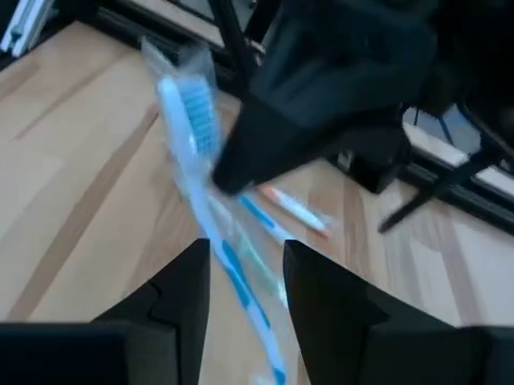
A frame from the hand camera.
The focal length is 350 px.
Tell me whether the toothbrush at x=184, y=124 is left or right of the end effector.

left

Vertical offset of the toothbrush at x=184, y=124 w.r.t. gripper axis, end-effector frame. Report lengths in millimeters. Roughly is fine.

37 up

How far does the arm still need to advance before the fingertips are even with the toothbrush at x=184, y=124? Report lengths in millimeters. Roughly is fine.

15

